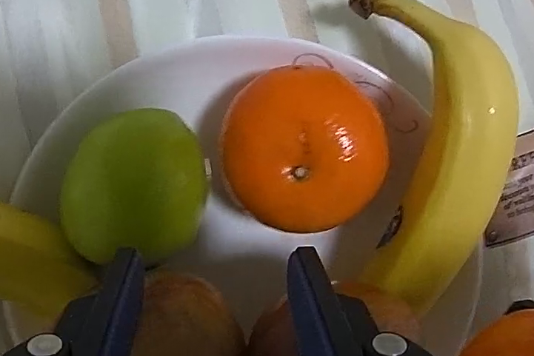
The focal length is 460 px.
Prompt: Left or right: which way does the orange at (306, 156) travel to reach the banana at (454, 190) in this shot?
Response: Right.

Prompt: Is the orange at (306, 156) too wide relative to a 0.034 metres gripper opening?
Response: Yes.

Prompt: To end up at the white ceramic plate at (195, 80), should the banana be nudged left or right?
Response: Left.

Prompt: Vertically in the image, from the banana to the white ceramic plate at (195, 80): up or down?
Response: Up.

